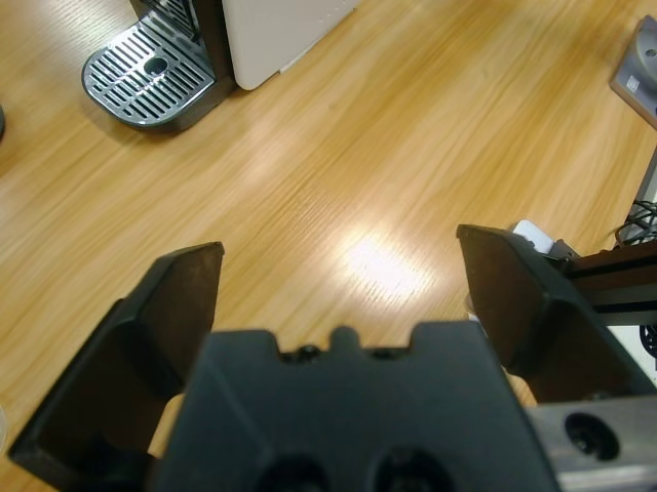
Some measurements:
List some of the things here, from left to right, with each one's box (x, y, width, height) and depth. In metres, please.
gray metal device: [82, 0, 153, 131], 0.240 m
white coffee machine: [82, 0, 275, 131], 0.243 m
white plastic object: [512, 219, 42, 35], 0.293 m
gray metal device: [610, 16, 47, 113], 0.372 m

